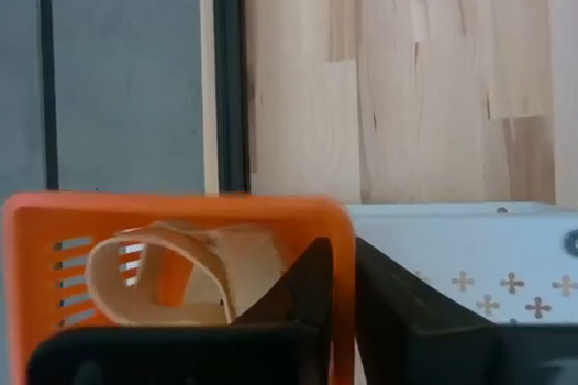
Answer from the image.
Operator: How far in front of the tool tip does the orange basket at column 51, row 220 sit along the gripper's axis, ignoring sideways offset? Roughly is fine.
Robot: about 0.02 meters
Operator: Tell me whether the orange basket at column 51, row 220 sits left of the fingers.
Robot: yes
